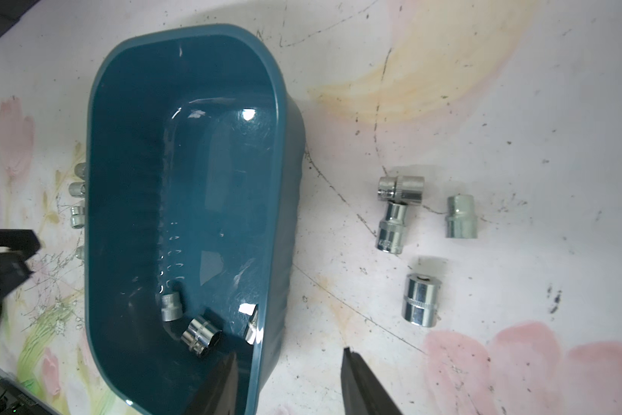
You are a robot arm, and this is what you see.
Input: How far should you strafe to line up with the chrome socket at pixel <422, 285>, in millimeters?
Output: Right 81 millimeters.
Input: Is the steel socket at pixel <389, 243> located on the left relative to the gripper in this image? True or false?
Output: False.
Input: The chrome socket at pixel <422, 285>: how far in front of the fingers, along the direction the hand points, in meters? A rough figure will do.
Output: Roughly 0.06 meters.
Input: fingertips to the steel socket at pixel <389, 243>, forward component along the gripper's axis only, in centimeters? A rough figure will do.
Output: Roughly 8 centimeters.
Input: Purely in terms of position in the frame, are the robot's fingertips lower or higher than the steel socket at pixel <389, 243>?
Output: Lower.
